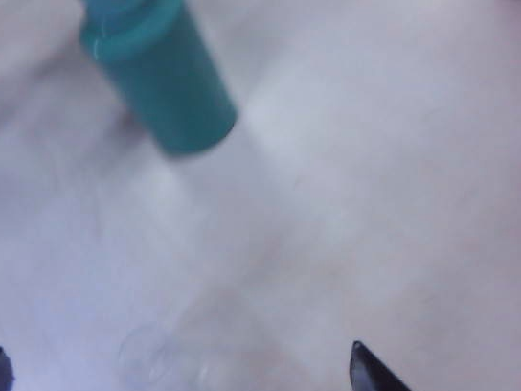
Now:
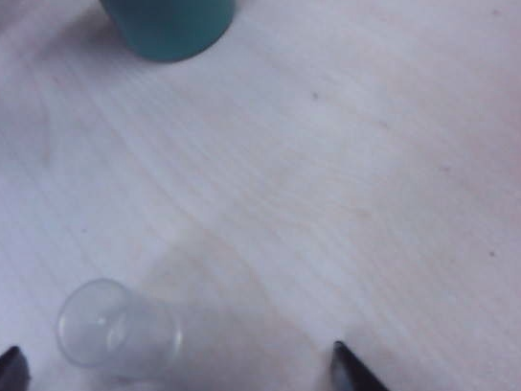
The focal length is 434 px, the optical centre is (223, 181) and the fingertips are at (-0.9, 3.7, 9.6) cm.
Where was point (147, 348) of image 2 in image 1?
[181, 377]
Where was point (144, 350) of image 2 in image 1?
[179, 379]
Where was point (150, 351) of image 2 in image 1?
[183, 379]
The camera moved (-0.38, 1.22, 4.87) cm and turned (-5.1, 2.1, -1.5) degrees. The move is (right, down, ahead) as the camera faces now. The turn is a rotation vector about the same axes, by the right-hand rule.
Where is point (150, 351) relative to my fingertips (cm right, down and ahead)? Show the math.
Match in image 1: (183, 379)
Lens distortion: small
Without the rotation = (183, 379) rotated by (5.1, -2.1, 1.5) degrees = (164, 333)
Parallax in y = 333 - 351 = -18 px
Pixels from centre = 333 - 181 = 152 px
Depth = (focal length * move down - pixels from centre * move ahead) / parallax = (434 * 1.22 - 152 * 4.87) / (-18) = (529.48 - 740.24) / (-18) = -210.76 / (-18) = 11.7 cm
Right of the camera = (x - centre x) * depth / focal length = (150 - 223) * 11.7 / 434 = -2.0 cm
Down from the camera = (y - centre y) * depth / focal length = (351 - 181) * 11.7 / 434 = 4.6 cm
From the fingertips = (right, down, depth) - fingertips = (-2.0, 4.6, 11.7) - (-0.9, 3.7, 9.6) = (-1.1, 0.9, 2.1) cm
Between the fingers? no
